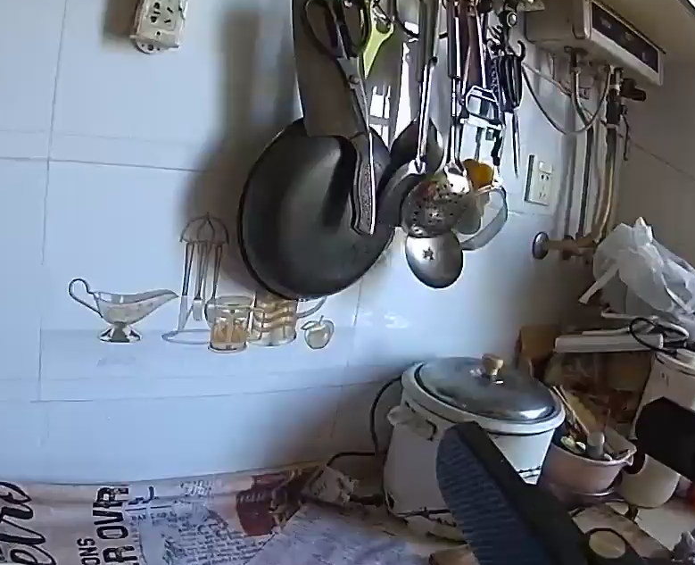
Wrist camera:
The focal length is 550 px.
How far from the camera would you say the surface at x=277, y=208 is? Around 61.9 centimeters.
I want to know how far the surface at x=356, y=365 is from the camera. 83.9 centimeters, roughly.
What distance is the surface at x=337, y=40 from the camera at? Roughly 59.7 centimeters from the viewpoint.
